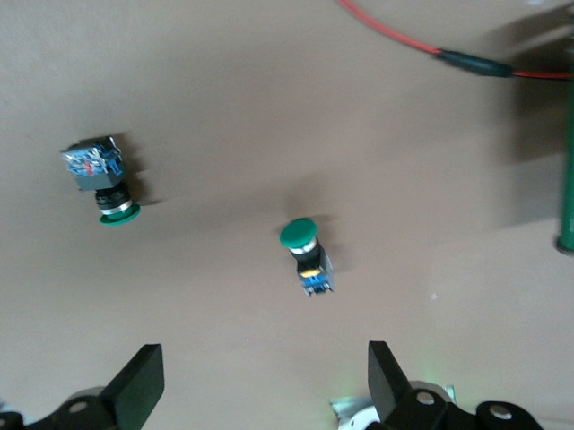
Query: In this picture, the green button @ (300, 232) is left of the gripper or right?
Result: right
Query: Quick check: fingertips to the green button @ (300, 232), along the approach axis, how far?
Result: about 17.4 centimetres
